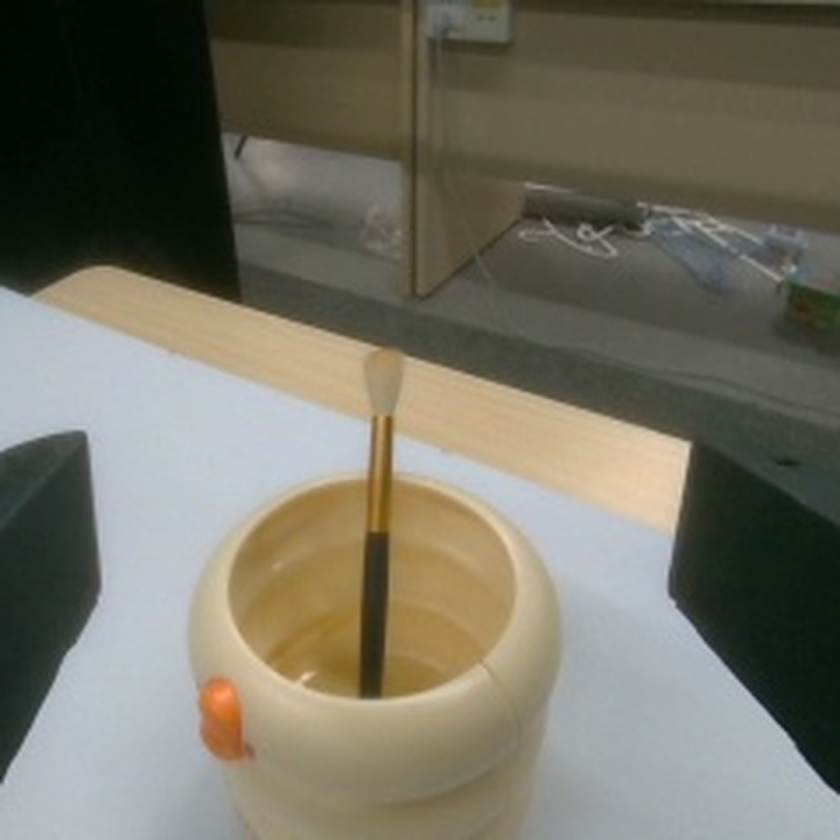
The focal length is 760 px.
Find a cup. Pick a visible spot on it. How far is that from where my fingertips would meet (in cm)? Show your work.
Where the fingertips would meet: pixel (374, 463), depth ≈ 11.2 cm
Cup: pixel (400, 764), depth ≈ 17.8 cm
Forward = object depth - fingertip depth = 17.8 - 11.2 = 6.6 cm
Right of the fingertips ≈ 1.2 cm
Down from the fingertips ≈ 7.4 cm
Distance = sqrt(forward^2 + right^2 + down^2) = sqrt(6.6^2 + 1.2^2 + 7.4^2) = 10.0 cm
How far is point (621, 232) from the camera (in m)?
2.178
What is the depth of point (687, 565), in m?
0.098
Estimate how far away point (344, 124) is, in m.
1.791
